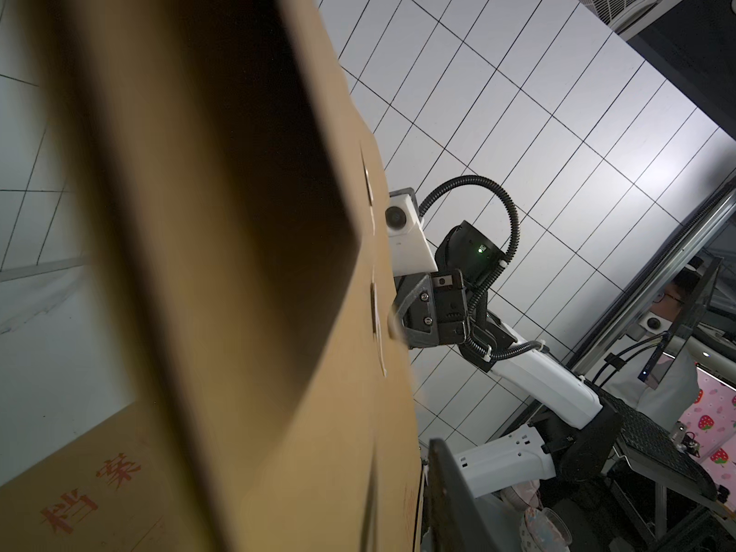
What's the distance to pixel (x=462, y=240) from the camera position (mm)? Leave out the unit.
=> 363
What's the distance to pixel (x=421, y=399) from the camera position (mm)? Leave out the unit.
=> 801
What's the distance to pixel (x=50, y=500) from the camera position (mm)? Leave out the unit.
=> 360
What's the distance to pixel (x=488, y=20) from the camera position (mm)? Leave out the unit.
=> 584
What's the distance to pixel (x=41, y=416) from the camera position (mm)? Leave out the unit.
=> 416
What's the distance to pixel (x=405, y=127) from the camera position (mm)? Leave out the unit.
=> 645
